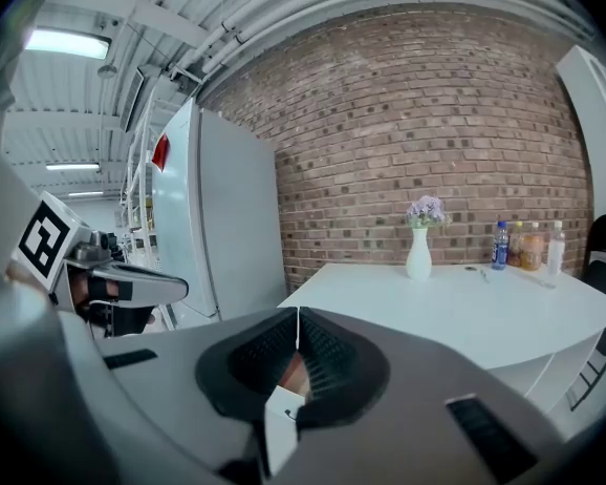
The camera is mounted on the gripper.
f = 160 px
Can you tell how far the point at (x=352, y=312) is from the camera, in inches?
Approx. 17.2 in
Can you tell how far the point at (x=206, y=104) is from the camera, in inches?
Approx. 48.4 in
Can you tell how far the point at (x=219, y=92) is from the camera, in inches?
Approx. 43.6 in
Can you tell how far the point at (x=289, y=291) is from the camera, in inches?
Approx. 42.8 in
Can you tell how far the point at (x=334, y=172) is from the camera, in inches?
Approx. 31.3 in
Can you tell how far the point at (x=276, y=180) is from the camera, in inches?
Approx. 38.2 in
